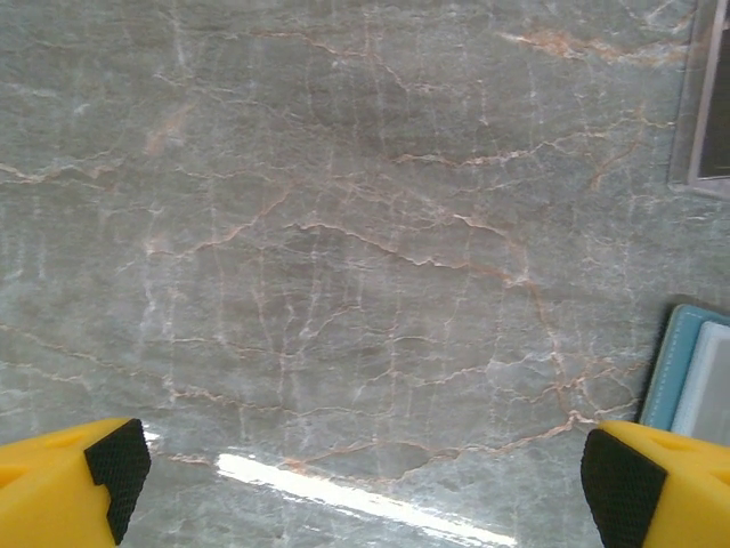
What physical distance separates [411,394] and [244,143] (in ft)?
0.41

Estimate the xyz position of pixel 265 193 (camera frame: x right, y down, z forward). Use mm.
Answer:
(-38, -33, 180)

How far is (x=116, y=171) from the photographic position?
17.3 cm

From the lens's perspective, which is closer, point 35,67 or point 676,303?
point 35,67

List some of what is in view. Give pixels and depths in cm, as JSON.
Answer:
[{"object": "grey marbled tabletop", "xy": [342, 228], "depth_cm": 18.4}]

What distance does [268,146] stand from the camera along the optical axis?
0.588ft

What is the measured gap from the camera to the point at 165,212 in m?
0.18

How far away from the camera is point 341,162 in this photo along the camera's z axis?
0.599 ft

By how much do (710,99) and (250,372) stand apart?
0.742 ft

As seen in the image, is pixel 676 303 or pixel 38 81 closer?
pixel 38 81

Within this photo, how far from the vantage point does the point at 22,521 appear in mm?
62

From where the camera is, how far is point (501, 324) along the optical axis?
0.19 m

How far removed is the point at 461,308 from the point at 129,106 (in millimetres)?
156

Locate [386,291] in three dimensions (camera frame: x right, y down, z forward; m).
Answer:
(0.011, 0.007, 0.187)

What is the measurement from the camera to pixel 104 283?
17.4 cm

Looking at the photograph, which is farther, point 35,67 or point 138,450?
point 35,67

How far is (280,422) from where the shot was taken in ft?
0.60

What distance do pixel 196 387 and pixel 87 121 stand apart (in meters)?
0.11
